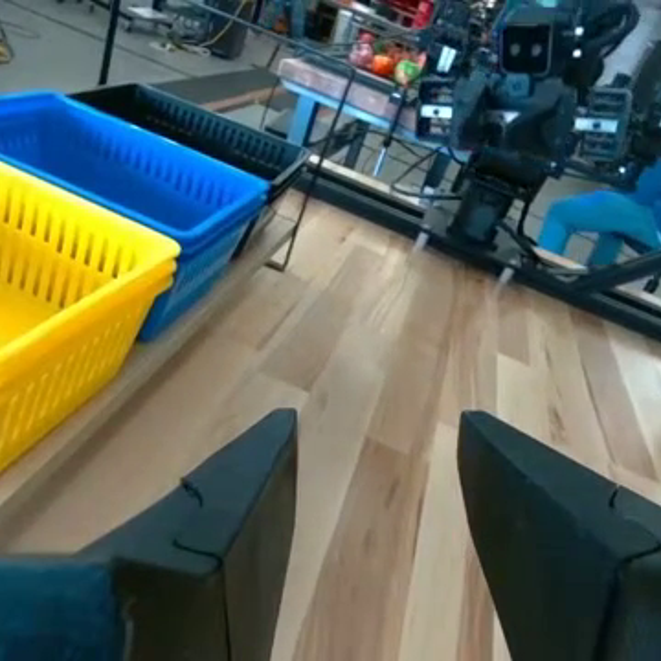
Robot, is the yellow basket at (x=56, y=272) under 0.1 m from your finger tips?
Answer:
No
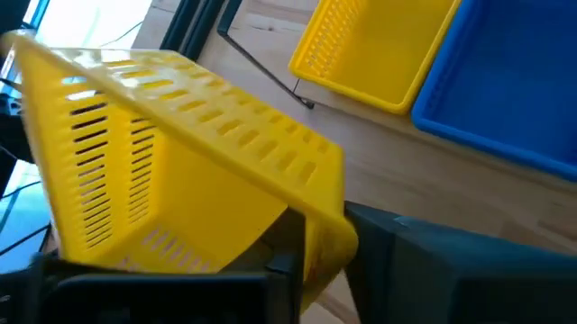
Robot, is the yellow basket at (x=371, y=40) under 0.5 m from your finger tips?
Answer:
Yes
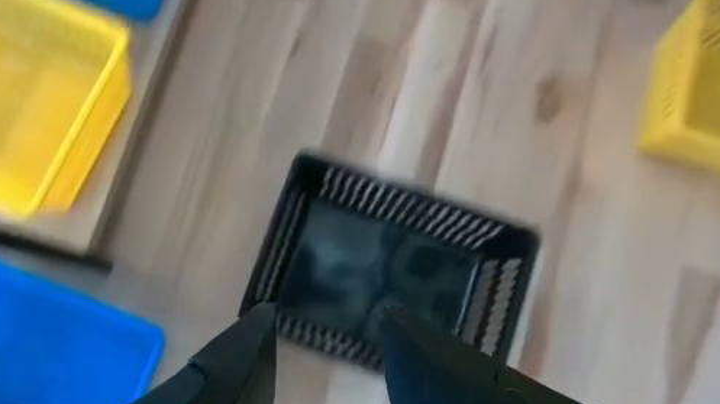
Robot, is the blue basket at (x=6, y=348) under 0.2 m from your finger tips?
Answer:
No
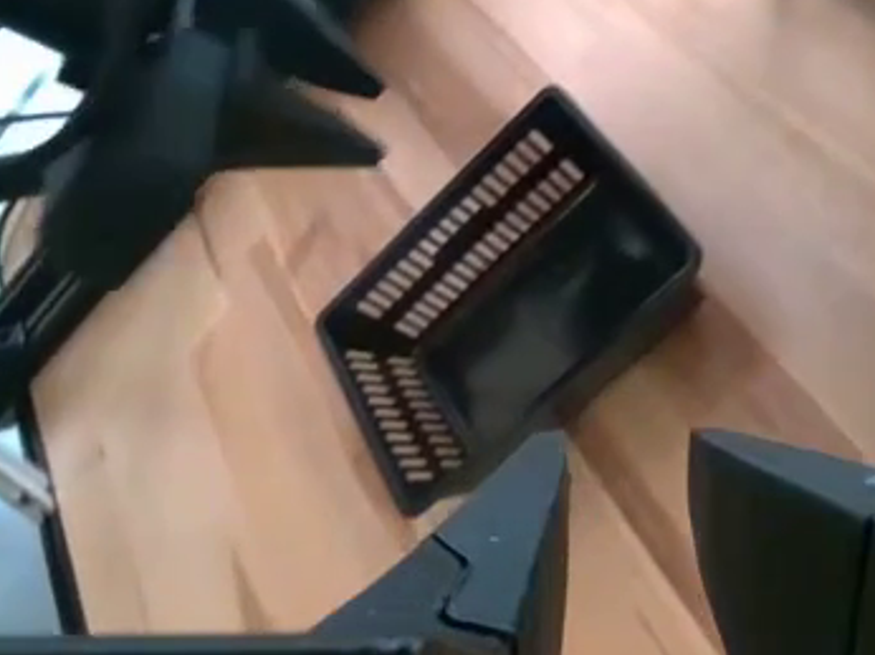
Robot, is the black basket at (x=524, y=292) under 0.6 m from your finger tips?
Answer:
Yes
